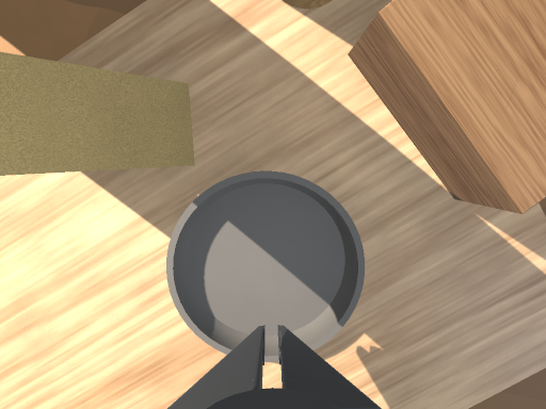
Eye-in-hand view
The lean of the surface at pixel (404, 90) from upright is 0 degrees.
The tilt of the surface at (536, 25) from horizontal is 0 degrees.
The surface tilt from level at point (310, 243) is 0 degrees.
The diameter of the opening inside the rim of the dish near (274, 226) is 0.117 meters.
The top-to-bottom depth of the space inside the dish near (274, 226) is 0.017 meters.
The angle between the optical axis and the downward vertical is 8 degrees.
